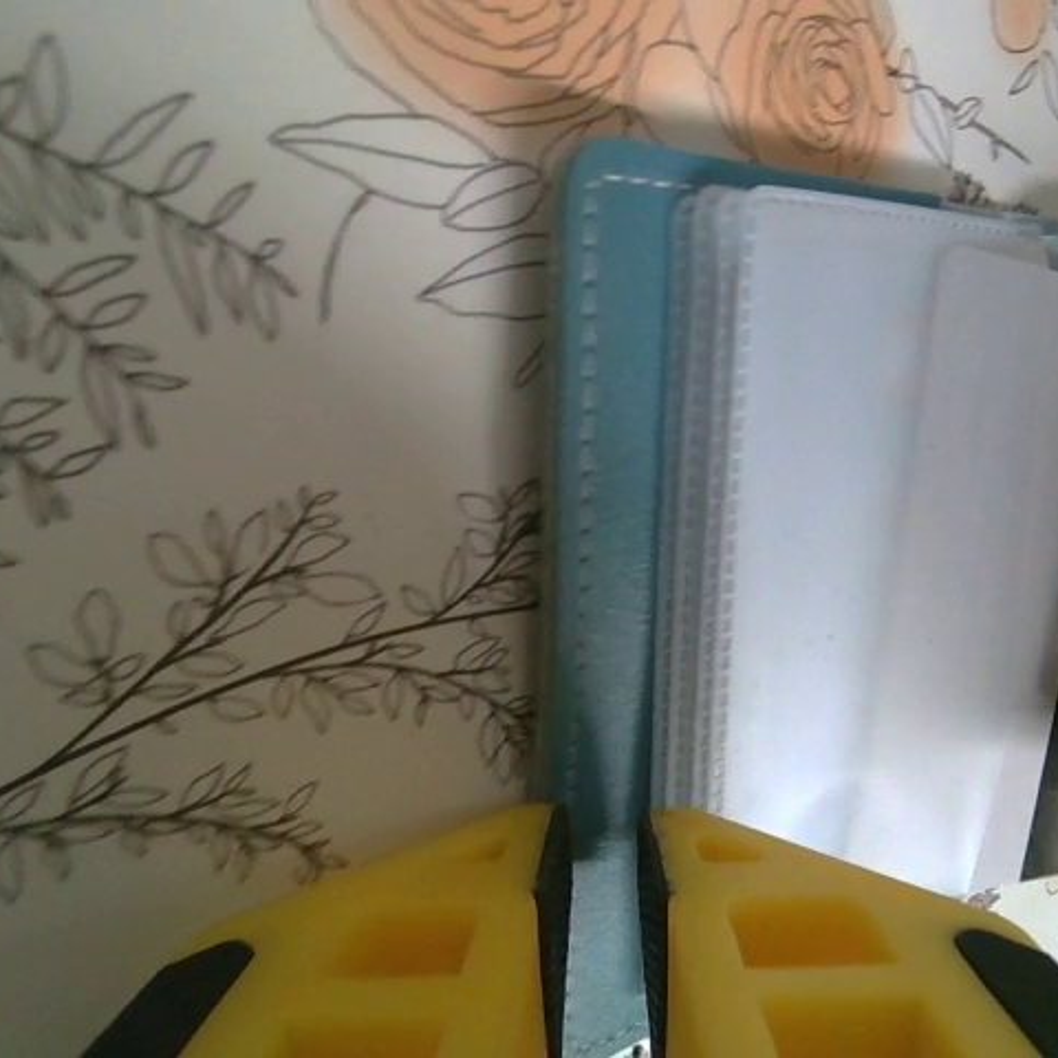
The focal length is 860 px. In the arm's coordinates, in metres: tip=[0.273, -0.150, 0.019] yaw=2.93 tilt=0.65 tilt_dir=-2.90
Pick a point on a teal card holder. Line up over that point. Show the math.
Teal card holder: at (602, 441)
Where the gripper would land: (598, 840)
Gap right in the image ≈ 0.001 m
Gap up in the image ≈ 0.044 m
Image right, in the arm's axes = (cos(yaw), sin(yaw)) = (cos(2.93), sin(2.93)) = (-0.978, 0.210)
Image up, in the arm's axes = (-sin(yaw), cos(yaw)) = (-0.210, -0.978)
Move = gap right · image right + gap up · image up = 0.001 · (-0.978, 0.210) + 0.044 · (-0.210, -0.978) = (-0.010, -0.043) m
Goal = tip + move = (0.273, -0.150) + (-0.010, -0.043) = (0.263, -0.193) m
Length of the move = √((-0.010)² + (-0.043)²) = 0.044 m
Lined up to begin with (within 0.02 m)? 0.044 ≥ 0.02, so no
